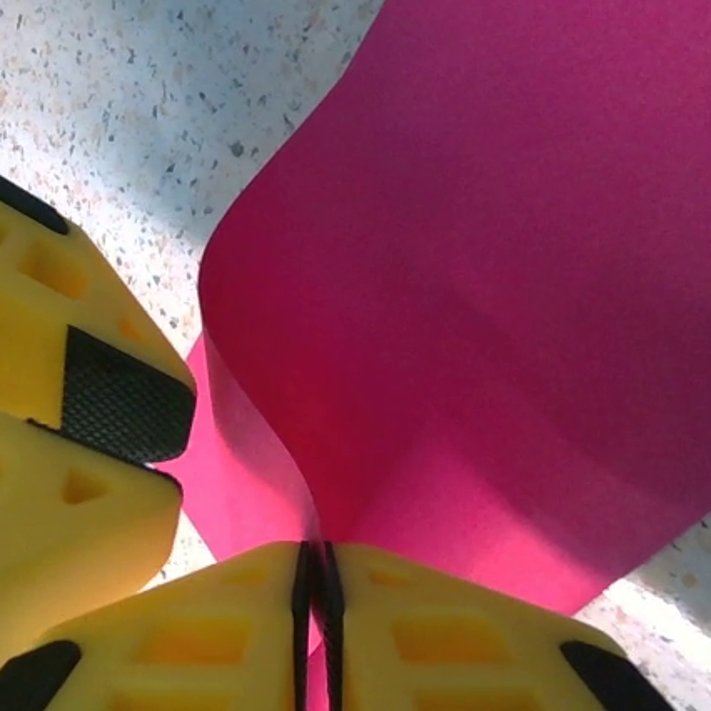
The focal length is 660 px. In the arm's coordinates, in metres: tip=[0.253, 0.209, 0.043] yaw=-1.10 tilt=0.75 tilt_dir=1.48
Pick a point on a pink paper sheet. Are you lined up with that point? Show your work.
Pink paper sheet: at (521, 297)
Where the gripper would land if lowered straight down: (434, 503)
Gap right in the picture ~ 0.015 m
Gap up in the picture ~ 0.039 m
Picture right, in the arm's axes = (cos(yaw), sin(yaw)) = (cos(-1.10), sin(-1.10)) = (0.454, -0.891)
Picture up, in the arm's axes = (-sin(yaw), cos(yaw)) = (0.891, 0.454)
Move = gap right * picture right + gap up * picture up = 0.015 * (0.454, -0.891) + 0.039 * (0.891, 0.454) = (0.042, 0.004) m
New position = tip + move = (0.253, 0.209) + (0.042, 0.004) = (0.295, 0.213) m
Distance to move = sqrt(0.042**2 + 0.004**2) = 0.042 m
Lined up (within 0.02 m)? 0.042 >= 0.02, so no
